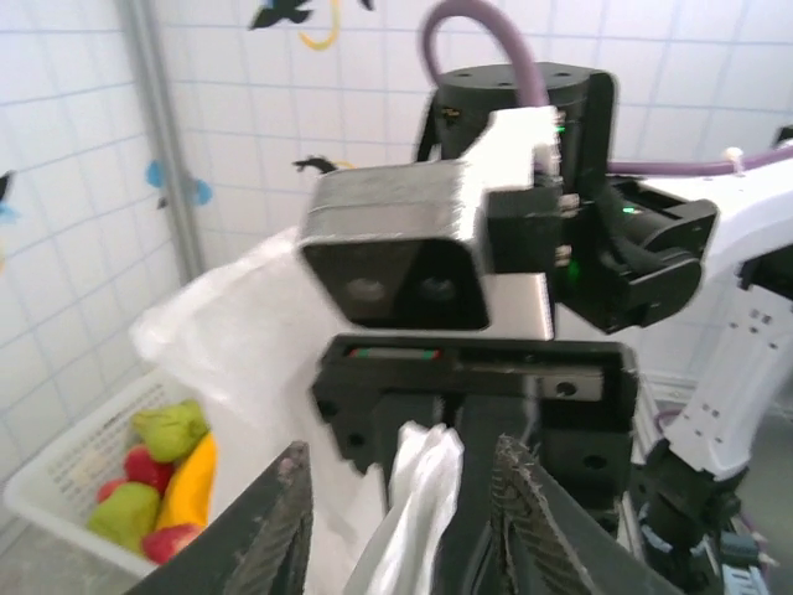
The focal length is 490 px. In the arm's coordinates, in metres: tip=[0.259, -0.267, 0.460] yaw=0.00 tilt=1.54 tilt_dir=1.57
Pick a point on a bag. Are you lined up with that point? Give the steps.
Bag: pixel (398, 560)
Where the gripper would land if lowered vertically: (400, 536)
Gap right in the image ~ 0.000 m
Gap up in the image ~ -0.004 m
Image right, in the arm's axes = (cos(yaw), sin(yaw)) = (cos(0.00), sin(0.00)) = (1.000, 0.000)
Image up, in the arm's axes = (-sin(yaw), cos(yaw)) = (0.000, 1.000)
Move = gap right * image right + gap up * image up = 0.000 * (1.000, 0.000) + (-0.004) * (0.000, 1.000) = (0.000, -0.004) m
New position = tip + move = (0.259, -0.267) + (0.000, -0.004) = (0.259, -0.271) m
Distance to move = sqrt(0.000**2 + (-0.004)**2) = 0.004 m
Lined up (within 0.02 m)? 0.004 < 0.02, so yes
